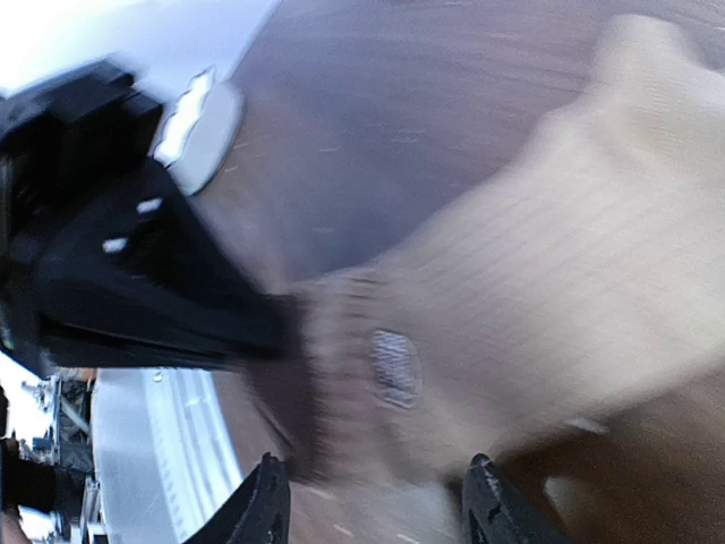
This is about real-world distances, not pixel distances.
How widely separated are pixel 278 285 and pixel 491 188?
123mm

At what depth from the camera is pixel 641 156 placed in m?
0.09

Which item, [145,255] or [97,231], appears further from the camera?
[145,255]

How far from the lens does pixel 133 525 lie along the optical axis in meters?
0.32

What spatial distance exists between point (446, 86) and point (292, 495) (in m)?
0.19

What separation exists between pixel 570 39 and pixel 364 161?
0.345ft

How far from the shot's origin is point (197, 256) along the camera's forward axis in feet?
0.41

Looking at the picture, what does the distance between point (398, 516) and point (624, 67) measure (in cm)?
16.9

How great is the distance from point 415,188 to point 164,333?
10.4 centimetres

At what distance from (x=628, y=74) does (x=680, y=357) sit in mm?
87

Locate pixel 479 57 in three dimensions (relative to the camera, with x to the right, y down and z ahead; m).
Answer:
(0.046, -0.088, 0.139)

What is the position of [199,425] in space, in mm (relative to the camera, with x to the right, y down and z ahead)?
(-116, 107, 233)

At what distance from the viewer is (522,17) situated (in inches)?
4.99

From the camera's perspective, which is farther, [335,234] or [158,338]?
[335,234]

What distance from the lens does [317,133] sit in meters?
0.21

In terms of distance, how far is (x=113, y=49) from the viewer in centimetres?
37.8

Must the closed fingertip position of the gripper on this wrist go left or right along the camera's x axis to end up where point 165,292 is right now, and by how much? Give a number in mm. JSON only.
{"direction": "left", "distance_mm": 59}

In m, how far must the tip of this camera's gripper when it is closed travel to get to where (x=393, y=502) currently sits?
0.04

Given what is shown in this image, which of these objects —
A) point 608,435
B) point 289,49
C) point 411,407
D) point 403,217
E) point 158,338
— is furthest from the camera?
point 289,49

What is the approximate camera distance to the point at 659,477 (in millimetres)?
65

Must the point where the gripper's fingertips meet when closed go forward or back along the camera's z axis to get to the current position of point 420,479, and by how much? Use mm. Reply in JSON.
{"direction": "forward", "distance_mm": 21}

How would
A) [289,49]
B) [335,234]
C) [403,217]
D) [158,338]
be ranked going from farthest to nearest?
1. [289,49]
2. [335,234]
3. [403,217]
4. [158,338]

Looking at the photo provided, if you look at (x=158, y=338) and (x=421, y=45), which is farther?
(x=421, y=45)

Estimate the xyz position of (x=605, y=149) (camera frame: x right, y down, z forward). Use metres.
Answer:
(0.071, -0.036, 0.096)

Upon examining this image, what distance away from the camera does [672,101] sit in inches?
3.18

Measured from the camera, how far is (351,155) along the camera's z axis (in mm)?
182

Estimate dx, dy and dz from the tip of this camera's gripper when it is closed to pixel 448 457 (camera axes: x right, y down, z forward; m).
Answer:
(0.023, 0.004, 0.017)
